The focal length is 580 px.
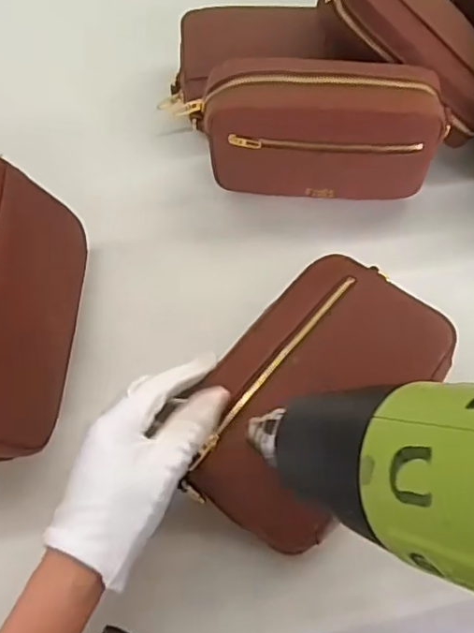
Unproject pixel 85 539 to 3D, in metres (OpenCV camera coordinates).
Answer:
(-0.081, 0.120, 0.341)

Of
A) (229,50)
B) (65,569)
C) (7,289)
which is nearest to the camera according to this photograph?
(65,569)

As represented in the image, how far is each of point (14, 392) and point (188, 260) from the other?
19.8 cm

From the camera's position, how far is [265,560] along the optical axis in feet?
1.384

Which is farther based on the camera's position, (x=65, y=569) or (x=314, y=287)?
(x=314, y=287)

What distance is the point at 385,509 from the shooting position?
220mm

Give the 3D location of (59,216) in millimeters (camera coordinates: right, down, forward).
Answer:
(-137, -79, 458)

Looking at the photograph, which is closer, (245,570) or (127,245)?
(245,570)

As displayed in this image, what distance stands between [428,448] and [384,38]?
36.2 centimetres

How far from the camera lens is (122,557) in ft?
1.124

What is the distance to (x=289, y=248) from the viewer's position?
0.539m

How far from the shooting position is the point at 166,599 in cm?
41.2

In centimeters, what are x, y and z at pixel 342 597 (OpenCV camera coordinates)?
(7.1, 18.5, 40.4)

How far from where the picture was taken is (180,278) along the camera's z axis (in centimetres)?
53.1

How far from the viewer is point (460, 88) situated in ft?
1.489

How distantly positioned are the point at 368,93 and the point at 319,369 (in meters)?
0.202

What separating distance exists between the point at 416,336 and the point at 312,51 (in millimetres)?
275

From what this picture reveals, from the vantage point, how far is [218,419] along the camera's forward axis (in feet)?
1.254

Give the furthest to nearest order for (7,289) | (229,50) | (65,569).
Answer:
1. (229,50)
2. (7,289)
3. (65,569)

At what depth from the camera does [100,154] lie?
2.411 ft

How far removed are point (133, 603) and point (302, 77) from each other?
38.8cm

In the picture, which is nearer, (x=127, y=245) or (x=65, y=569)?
(x=65, y=569)

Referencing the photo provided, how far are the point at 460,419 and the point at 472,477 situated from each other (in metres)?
0.022
